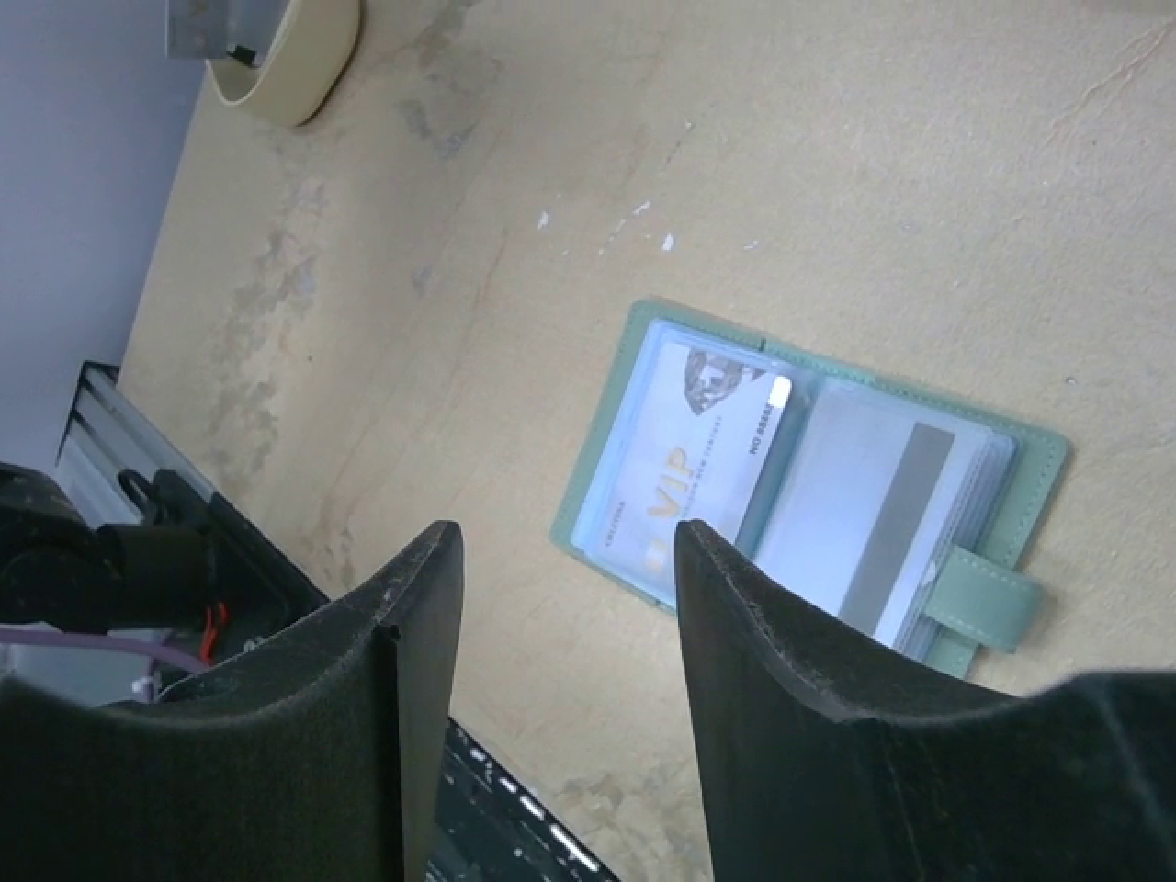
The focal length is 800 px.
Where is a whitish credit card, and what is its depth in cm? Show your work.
Pixel: (713, 399)
Edge pixels: (651, 582), (729, 356)
Span in the image = √((729 − 651)² + (582 − 356)²) = 239 px
Real span ≈ 8.5 cm
Distance = focal length × real span ÷ span in the image = 800 × 8.5 ÷ 239 = 28.5 cm
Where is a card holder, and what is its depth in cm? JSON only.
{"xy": [980, 601], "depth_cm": 21.8}
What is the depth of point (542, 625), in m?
0.34
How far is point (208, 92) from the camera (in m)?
0.60
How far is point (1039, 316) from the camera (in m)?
0.23
